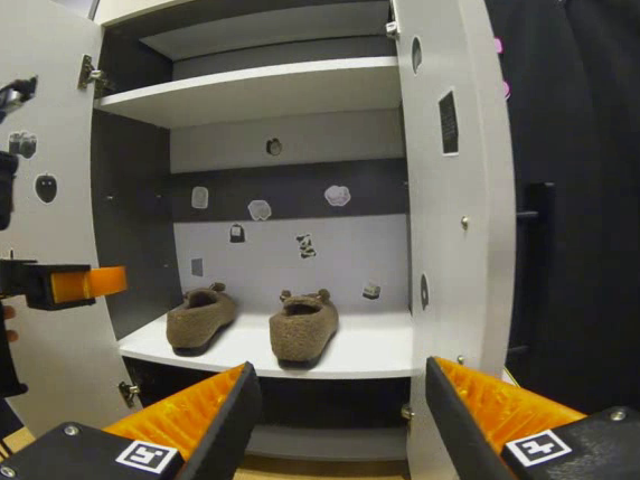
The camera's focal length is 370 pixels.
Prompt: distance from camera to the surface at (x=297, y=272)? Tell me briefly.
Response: About 77.4 cm from the camera.

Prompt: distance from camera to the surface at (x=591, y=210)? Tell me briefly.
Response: About 81.1 cm from the camera.

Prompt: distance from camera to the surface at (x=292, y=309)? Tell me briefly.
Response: About 59.2 cm from the camera.

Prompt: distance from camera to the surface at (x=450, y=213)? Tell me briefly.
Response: About 23.3 cm from the camera.

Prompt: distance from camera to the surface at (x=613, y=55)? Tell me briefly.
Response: About 68.4 cm from the camera.

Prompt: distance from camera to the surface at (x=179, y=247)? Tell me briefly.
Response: About 79.7 cm from the camera.

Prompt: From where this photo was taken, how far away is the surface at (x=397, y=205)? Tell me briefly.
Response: Around 72.7 cm.

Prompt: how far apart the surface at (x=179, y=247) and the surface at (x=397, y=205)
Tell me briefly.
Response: Roughly 50.5 cm.

